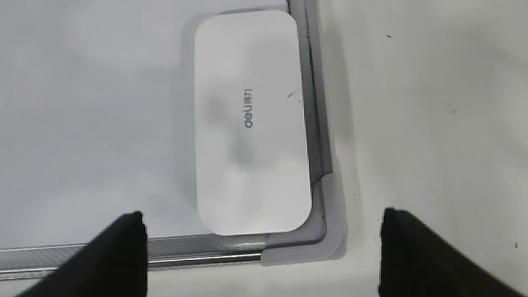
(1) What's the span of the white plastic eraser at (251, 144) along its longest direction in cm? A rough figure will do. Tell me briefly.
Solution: The span of the white plastic eraser at (251, 144) along its longest direction is 13 cm.
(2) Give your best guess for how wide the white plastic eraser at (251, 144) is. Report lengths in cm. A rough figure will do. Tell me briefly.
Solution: For the white plastic eraser at (251, 144), the width is 6 cm.
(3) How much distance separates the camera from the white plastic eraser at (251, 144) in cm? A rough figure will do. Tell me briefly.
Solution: Along the camera's viewing axis, the white plastic eraser at (251, 144) is 25 cm out.
